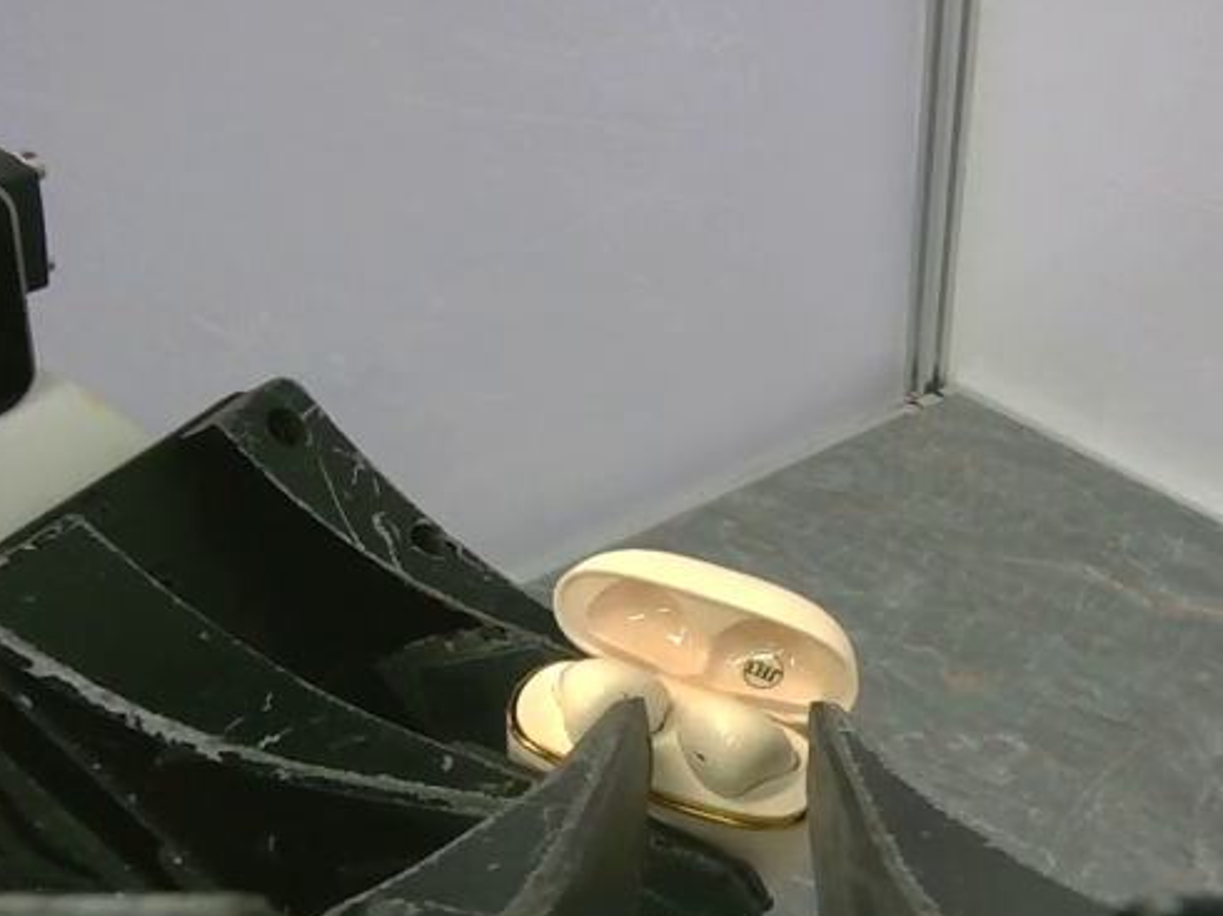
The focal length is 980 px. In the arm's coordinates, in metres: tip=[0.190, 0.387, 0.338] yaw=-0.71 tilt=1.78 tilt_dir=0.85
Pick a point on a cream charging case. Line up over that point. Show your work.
Cream charging case: at (730, 640)
Spot straight below the gripper: (726, 733)
Gap right in the image ≈ 0.001 m
Gap up in the image ≈ 0.016 m
Image right, in the arm's axes = (cos(yaw), sin(yaw)) = (cos(-0.71), sin(-0.71)) = (0.758, -0.652)
Image up, in the arm's axes = (-sin(yaw), cos(yaw)) = (0.652, 0.758)
Move = gap right · image right + gap up · image up = 0.001 · (0.758, -0.652) + 0.016 · (0.652, 0.758) = (0.011, 0.011) m
New position = tip + move = (0.190, 0.387) + (0.011, 0.011) = (0.201, 0.398) m
Distance to move = √(0.011² + 0.011²) = 0.016 m
Already lined up (within 0.02 m)? 0.016 < 0.02, so yes
